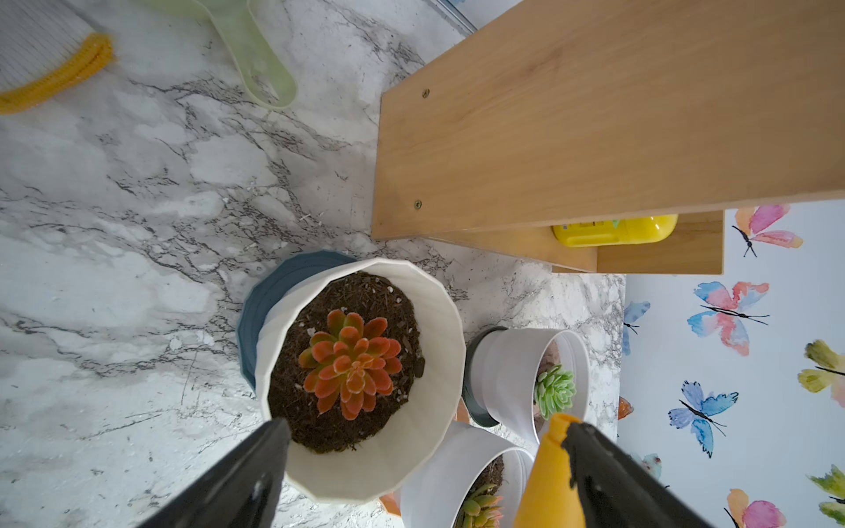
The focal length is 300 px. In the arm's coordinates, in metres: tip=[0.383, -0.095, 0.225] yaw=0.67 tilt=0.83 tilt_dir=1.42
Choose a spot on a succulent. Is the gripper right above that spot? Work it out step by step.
Succulent: at (350, 356)
Where the gripper would land: (306, 361)
Offset right in the image ≈ 0.022 m
Offset up in the image ≈ 0.003 m
Image right, in the arm's axes = (cos(yaw), sin(yaw)) = (cos(0.67), sin(0.67)) = (0.784, 0.621)
Image up, in the arm's axes = (-sin(yaw), cos(yaw)) = (-0.621, 0.784)
Move = offset right · image right + offset up · image up = 0.022 · (0.784, 0.621) + 0.003 · (-0.621, 0.784) = (0.015, 0.016) m
New position = tip + move = (0.383, -0.095) + (0.015, 0.016) = (0.398, -0.079) m
Distance to move = √(0.015² + 0.016²) = 0.022 m
Lined up (within 0.02 m)? 0.022 ≥ 0.02, so no
